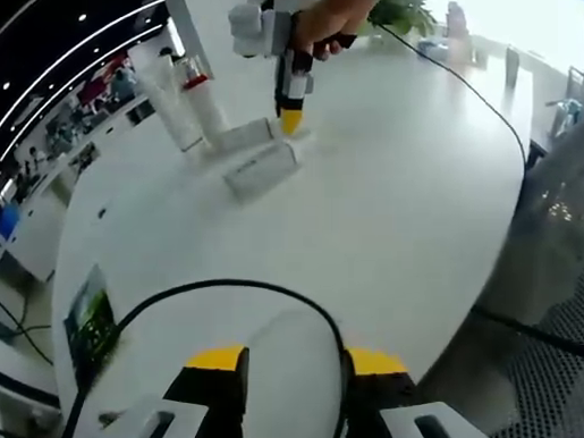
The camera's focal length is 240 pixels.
**From the camera's point of view, which is nearer: pixel (x=331, y=394) or pixel (x=442, y=148)?**
pixel (x=331, y=394)

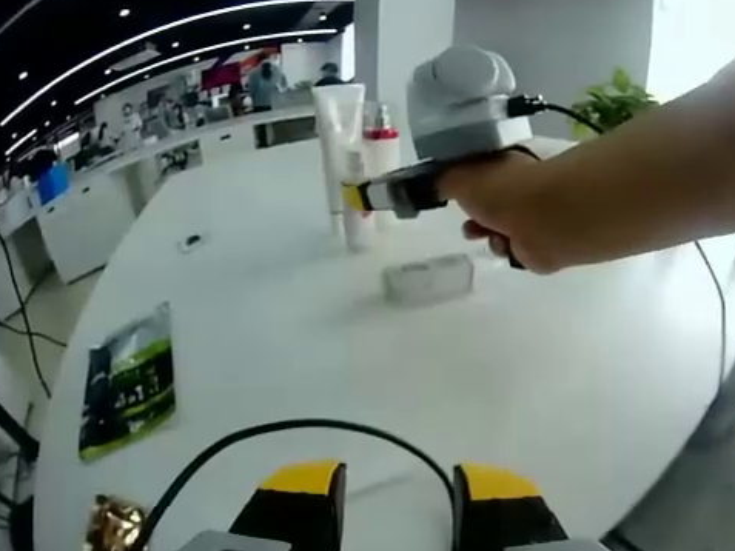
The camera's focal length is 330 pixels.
**From the camera's point of view, which is nearer: pixel (x=211, y=97) or pixel (x=560, y=334)?**
pixel (x=560, y=334)

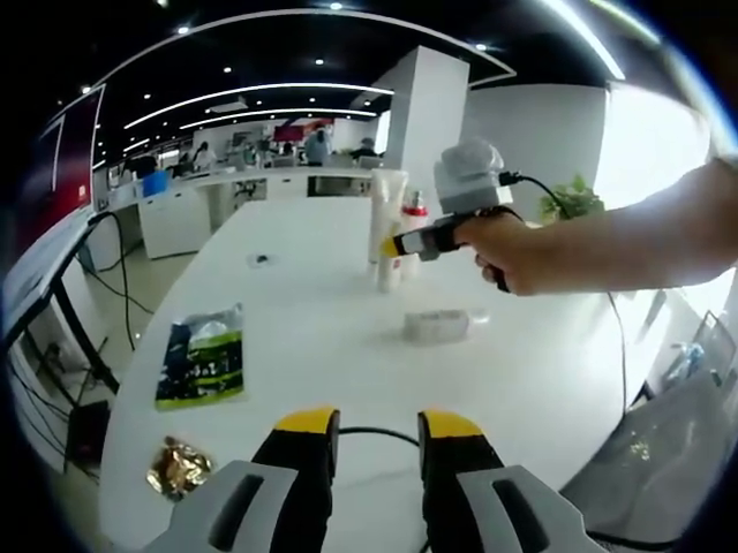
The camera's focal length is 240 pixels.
**From the camera's point of view, which is nearer: pixel (x=474, y=265) or pixel (x=548, y=315)?**
pixel (x=548, y=315)

